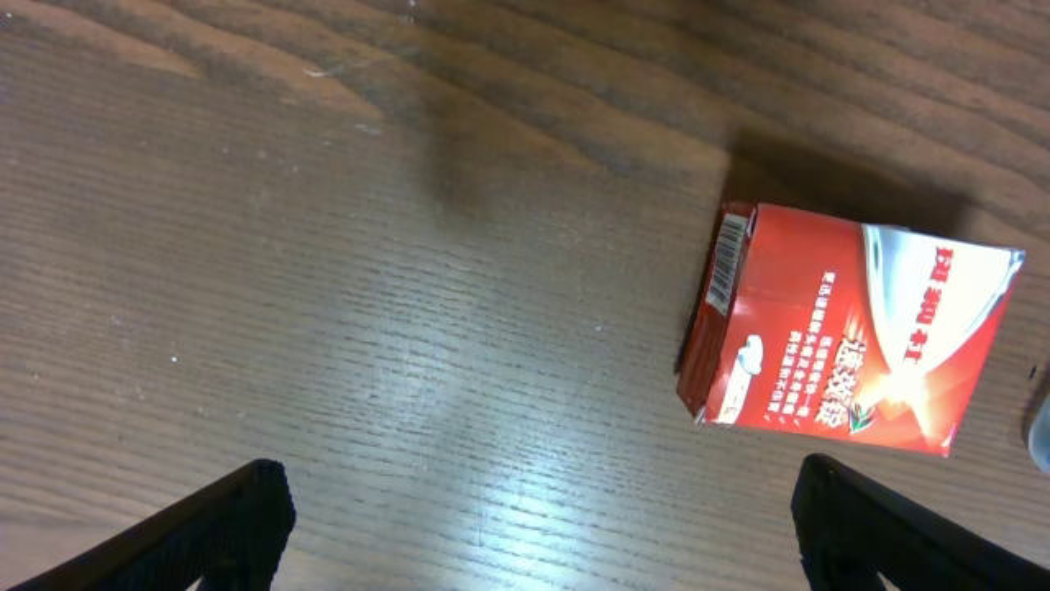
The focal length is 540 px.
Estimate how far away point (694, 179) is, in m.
0.18
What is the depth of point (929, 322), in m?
0.16
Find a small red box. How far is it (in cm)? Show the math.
Location: (850, 311)
Opposite edges: (830, 437), (867, 225)
Span in pixels = √((867 − 830)² + (437 − 225)²) = 215 px
True span ≈ 6.7 cm
Depth = focal length × true span / span in pixels = 540 × 6.7 / 215 = 16.8 cm
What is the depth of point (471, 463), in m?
0.21
